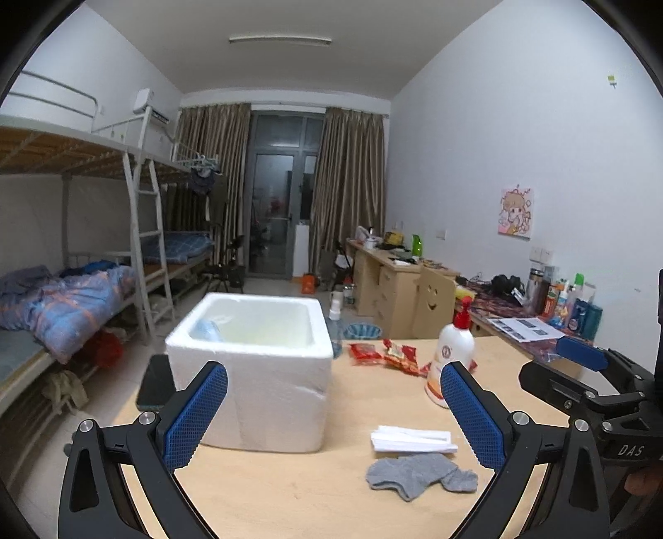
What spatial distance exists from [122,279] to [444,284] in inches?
69.18

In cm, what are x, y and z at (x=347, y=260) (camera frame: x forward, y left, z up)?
(310.2, -17.8, 34.3)

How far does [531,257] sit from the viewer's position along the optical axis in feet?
3.635

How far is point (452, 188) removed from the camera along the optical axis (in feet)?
6.259

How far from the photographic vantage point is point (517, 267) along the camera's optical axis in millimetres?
1228

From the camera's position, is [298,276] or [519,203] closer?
[519,203]

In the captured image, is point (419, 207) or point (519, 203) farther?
point (419, 207)

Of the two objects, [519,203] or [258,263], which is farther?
[258,263]

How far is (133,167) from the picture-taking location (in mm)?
1276

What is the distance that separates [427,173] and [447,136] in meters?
0.513

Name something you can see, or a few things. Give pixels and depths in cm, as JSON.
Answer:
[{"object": "white foam box", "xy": [257, 364], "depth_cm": 23.4}, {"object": "dark phone", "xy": [156, 384], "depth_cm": 33.8}, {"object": "sock", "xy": [418, 474], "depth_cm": 24.5}, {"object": "pale wooden table", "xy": [290, 498], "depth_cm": 21.4}]

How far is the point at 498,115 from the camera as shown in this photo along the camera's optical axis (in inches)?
46.77

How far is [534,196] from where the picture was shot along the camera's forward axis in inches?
41.12

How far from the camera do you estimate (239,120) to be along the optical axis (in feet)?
9.784

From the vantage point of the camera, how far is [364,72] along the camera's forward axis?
8.144 ft

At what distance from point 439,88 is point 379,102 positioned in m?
1.625

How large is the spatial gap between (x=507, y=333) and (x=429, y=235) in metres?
1.792

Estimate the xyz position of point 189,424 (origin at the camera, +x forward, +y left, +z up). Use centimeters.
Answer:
(6.9, 5.0, -4.7)
